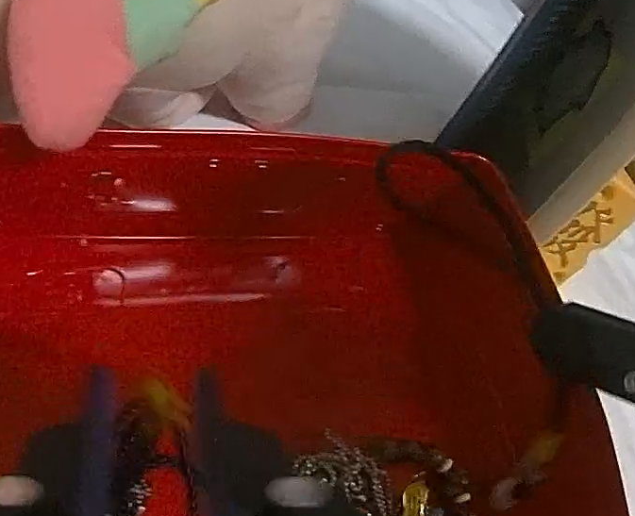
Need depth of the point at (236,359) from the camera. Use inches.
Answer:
It's about 9.1 in away.
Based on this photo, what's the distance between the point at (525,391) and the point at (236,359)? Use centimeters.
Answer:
It's about 12.9 cm.
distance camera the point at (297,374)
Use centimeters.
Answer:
About 24.0 cm from the camera.
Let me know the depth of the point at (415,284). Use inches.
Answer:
11.6 in from the camera.
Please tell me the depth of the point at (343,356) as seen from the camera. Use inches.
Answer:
That's 10.1 in.
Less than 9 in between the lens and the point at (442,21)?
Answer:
no
